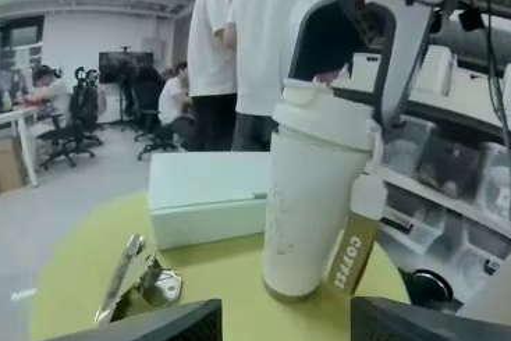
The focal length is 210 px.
By my estimate, the lid seen at (309, 109) is 0.127 metres from the camera.
The estimated length of the lid seen at (309, 109) is 0.061 metres.
